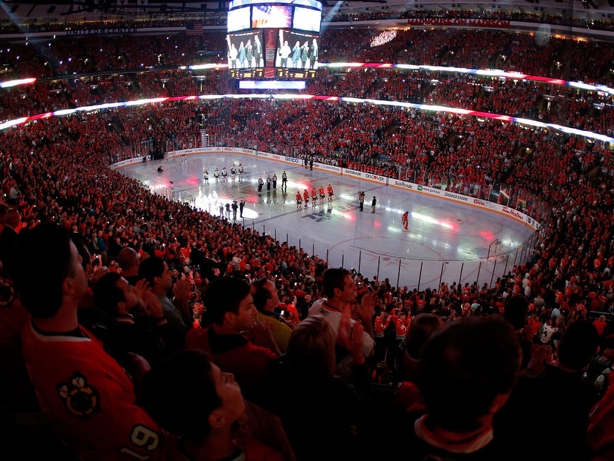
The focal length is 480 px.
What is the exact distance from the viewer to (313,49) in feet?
117

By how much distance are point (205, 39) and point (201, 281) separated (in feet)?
166

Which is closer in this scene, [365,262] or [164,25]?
[365,262]

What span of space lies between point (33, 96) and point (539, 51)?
42.6 metres

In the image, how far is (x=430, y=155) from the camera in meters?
36.6

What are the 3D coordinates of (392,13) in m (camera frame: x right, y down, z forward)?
(8.60, -21.77, 47.29)

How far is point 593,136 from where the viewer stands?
30.7 meters

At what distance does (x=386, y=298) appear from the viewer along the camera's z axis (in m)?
13.4

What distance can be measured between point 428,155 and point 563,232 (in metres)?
17.5

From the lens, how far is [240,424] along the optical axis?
2.47 metres

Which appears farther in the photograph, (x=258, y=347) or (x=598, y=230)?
(x=598, y=230)

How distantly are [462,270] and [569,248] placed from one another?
4367 mm

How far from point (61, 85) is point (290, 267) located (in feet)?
132

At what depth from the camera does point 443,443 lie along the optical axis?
1821 mm

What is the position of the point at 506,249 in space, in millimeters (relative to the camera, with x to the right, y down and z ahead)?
(10230, 955, 23630)

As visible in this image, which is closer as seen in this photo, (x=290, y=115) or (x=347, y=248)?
(x=347, y=248)

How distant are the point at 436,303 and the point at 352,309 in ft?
28.4

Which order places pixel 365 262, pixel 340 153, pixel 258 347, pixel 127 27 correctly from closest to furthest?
pixel 258 347, pixel 365 262, pixel 340 153, pixel 127 27

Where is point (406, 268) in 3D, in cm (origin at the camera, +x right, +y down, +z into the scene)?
(458, 172, 2148)

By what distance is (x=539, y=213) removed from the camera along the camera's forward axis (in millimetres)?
26353

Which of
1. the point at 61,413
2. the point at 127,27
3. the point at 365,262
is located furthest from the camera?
the point at 127,27

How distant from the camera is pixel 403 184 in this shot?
35.6 m

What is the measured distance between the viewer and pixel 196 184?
36137mm
